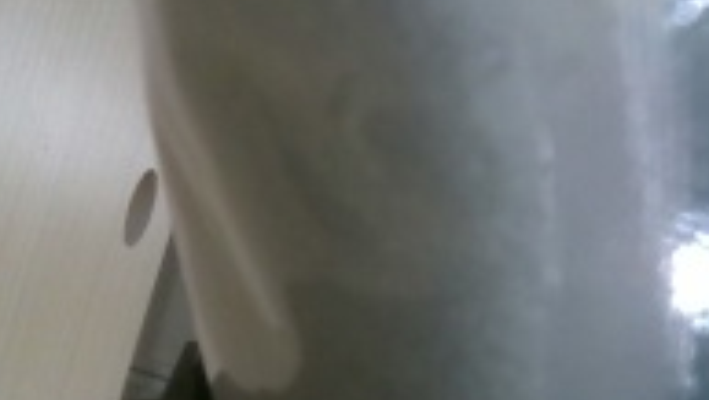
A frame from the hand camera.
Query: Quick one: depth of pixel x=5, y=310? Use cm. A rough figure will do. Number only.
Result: 31
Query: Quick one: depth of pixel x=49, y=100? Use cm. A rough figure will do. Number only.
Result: 31
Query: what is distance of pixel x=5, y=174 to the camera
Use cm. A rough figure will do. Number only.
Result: 29
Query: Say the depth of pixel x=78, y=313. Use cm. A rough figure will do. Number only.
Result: 39
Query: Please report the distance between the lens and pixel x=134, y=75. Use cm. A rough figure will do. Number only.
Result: 39
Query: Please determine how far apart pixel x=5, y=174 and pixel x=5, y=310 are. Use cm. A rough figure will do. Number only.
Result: 6
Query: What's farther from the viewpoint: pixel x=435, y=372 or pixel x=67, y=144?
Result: pixel x=67, y=144
